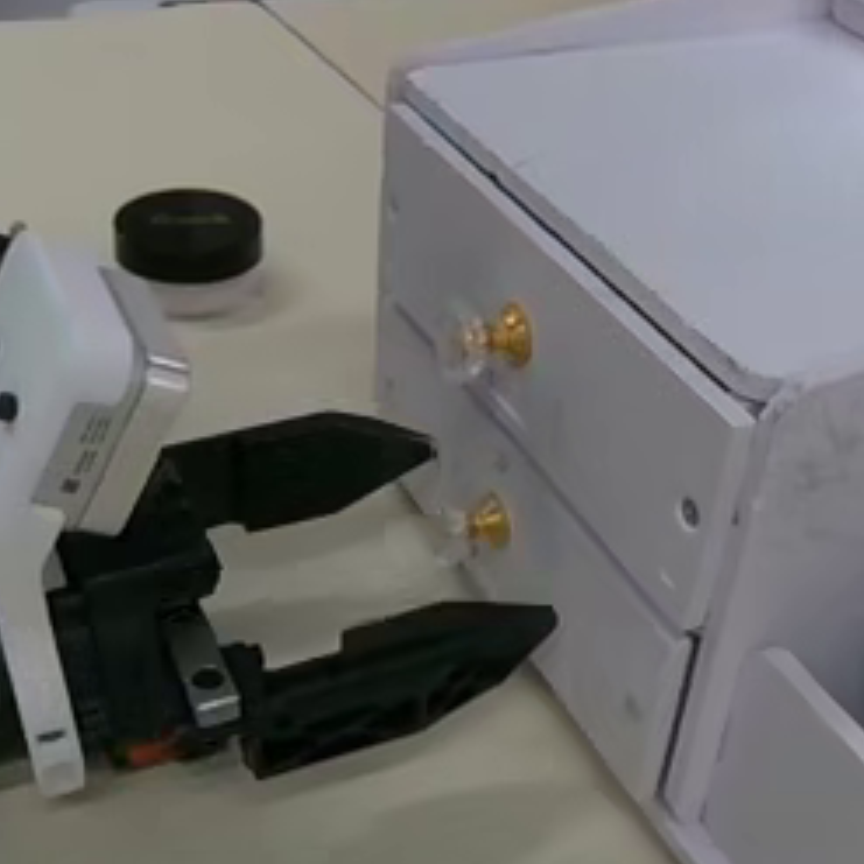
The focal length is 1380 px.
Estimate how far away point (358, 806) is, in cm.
30.9
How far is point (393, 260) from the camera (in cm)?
35.3
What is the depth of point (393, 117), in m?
0.336
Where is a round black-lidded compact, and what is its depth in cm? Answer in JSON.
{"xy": [183, 239], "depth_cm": 46.4}
